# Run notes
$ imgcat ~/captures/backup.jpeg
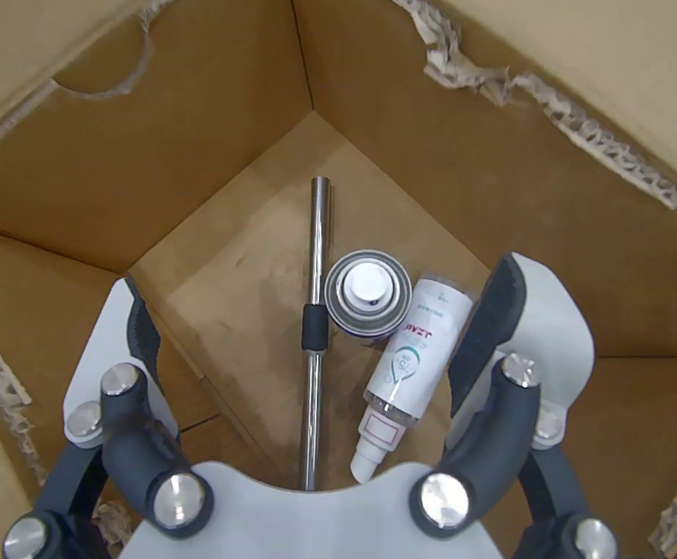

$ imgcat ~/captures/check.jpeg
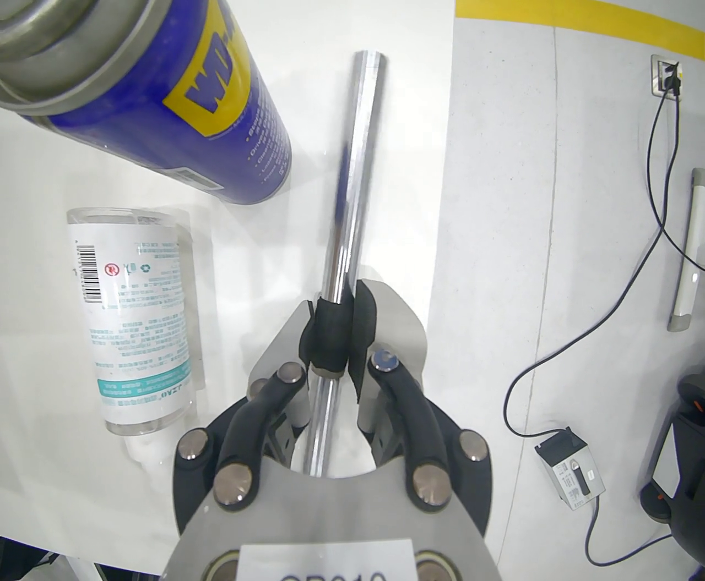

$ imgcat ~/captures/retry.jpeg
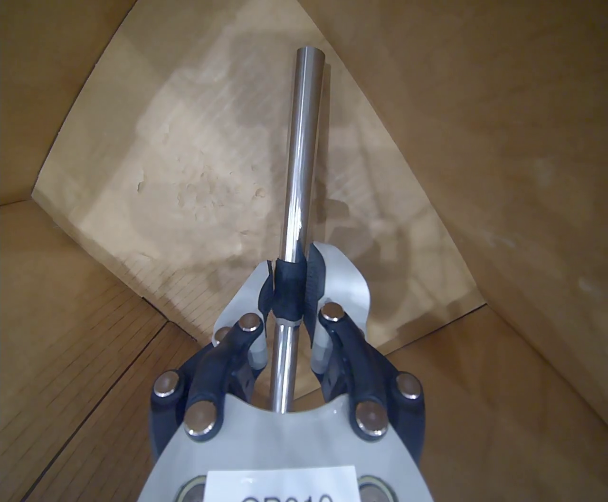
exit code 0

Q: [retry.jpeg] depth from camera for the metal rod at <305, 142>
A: 11.7 centimeters.
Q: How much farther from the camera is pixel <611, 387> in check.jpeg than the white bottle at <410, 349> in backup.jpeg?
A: 51.9 centimeters.
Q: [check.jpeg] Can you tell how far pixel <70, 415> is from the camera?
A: 14.9 centimeters.
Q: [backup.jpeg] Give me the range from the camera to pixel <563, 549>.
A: 6.8 centimeters.
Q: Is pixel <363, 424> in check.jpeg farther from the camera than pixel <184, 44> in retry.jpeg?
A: Nope.
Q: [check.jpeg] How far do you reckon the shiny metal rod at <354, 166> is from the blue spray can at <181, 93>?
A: 8.3 centimeters.
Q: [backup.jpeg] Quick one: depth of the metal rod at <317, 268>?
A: 27.3 centimeters.
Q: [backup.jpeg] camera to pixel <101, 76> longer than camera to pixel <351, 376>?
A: Nope.
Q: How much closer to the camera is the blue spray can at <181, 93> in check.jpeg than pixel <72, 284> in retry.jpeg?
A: 10.9 centimeters.
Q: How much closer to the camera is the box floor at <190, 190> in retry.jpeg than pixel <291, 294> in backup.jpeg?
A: 12.6 centimeters.
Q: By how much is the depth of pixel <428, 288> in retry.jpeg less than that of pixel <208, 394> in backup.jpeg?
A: 9.8 centimeters.
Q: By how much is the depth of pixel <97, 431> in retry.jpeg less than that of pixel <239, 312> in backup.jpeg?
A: 15.9 centimeters.
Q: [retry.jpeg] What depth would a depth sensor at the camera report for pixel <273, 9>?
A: 10.9 centimeters.
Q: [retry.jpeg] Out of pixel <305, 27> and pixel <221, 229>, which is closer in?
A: Pixel <305, 27>.
